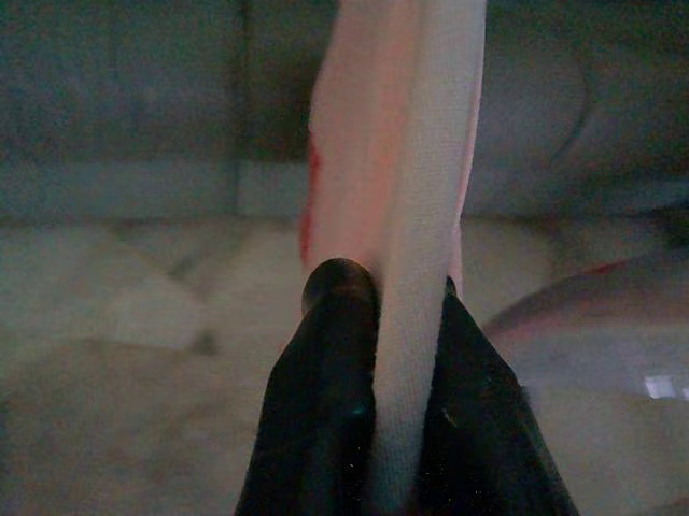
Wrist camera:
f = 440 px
> Which lies at a shorter distance from the camera: point (56,25) or point (480,19)?
Looking at point (56,25) and point (480,19), the camera sits closer to point (480,19).
> From point (678,484), how far is point (480,19)?
Measured in 3D, the distance from point (678,484) to point (480,19) is 1126 millimetres.
> dist point (426,71) to point (56,25)?
In the real scene, point (426,71) and point (56,25) are separated by 567 millimetres, point to point.
> Quick one: depth of point (426,71)?
The camera is separated from point (426,71) by 66 millimetres.
> Between point (380,369) and point (678,484), what's closest to the camera?
Looking at point (380,369) and point (678,484), the camera sits closer to point (380,369).
> Which has the larger depth value, point (636,482) or point (14,149)?
Of the pair point (636,482) and point (14,149), the one farther out is point (636,482).
> How far off is point (380,369) from point (14,149)?
The 3D distance between point (14,149) and point (380,369) comes to 636 millimetres.
